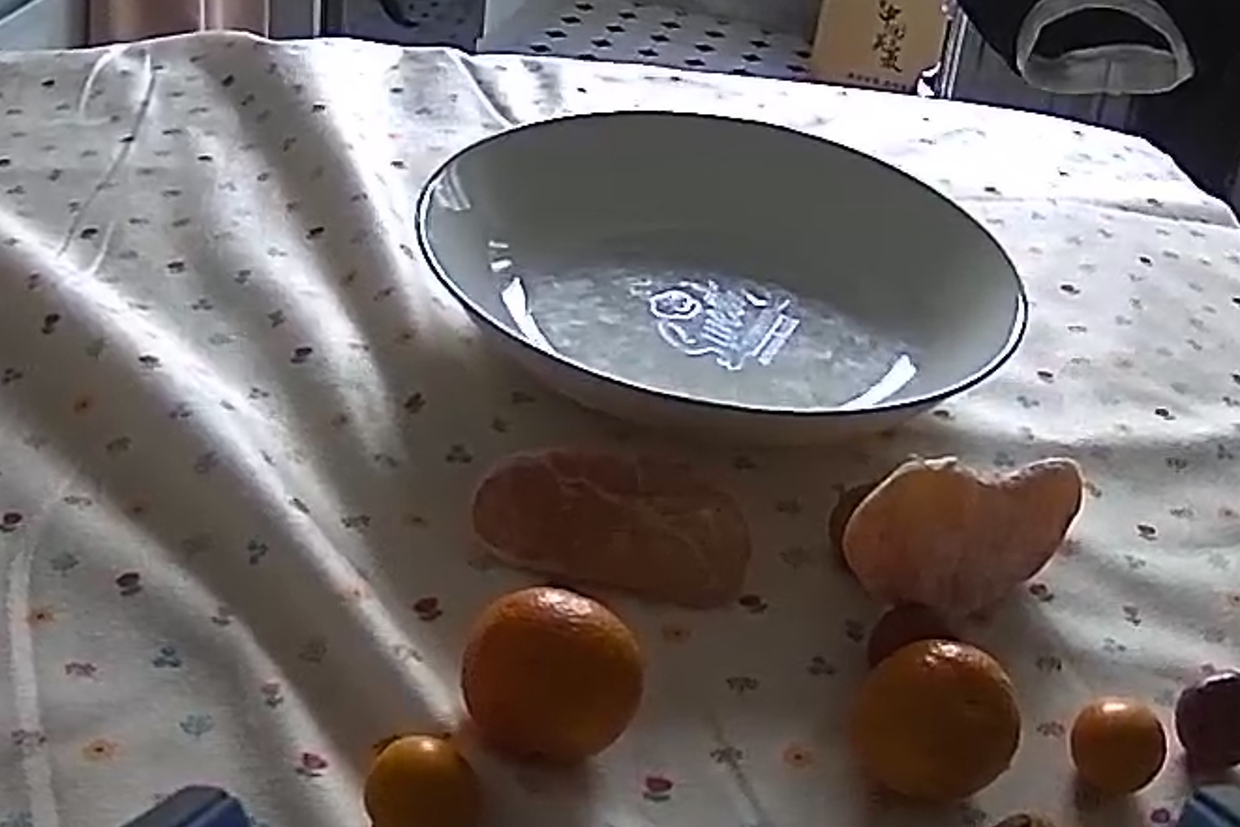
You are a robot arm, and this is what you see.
Q: gripper aperture needed for the whole tangerine @ (550, 666)? In millimeters, please. Answer in a sentence.
A: Width-wise, the whole tangerine @ (550, 666) comes in at 41 millimetres.
Q: how far away is the whole tangerine @ (550, 666) from the camera in this shot
In millimeters, please. Answer in a sentence.
A: The whole tangerine @ (550, 666) appears at a camera distance of 303 millimetres.
Q: What's the depth to the white bowl? In millimeters, please. Answer in a sentence.
A: The camera depth at the white bowl is 511 millimetres.
Q: Not the pixel distance, the real one: how far is the whole tangerine @ (550, 666) from the white bowl @ (676, 267)? In millimeters, please. Answer in a sentence.
A: Going straight from the whole tangerine @ (550, 666) to the white bowl @ (676, 267) covers 239 millimetres.
